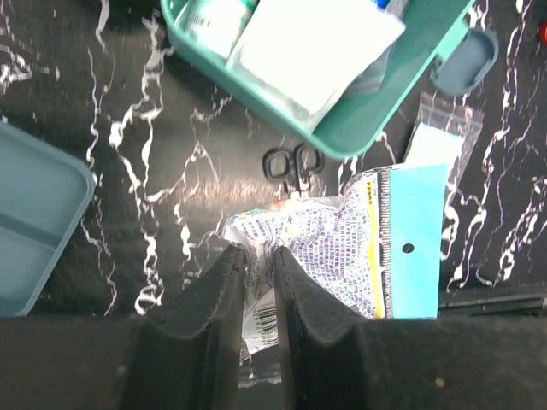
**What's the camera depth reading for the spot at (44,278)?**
30.6 cm

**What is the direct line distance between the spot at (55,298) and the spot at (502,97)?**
51.1 cm

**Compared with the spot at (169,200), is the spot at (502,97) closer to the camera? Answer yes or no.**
no

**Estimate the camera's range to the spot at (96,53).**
29.5 cm

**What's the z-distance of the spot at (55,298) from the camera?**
34.0 cm

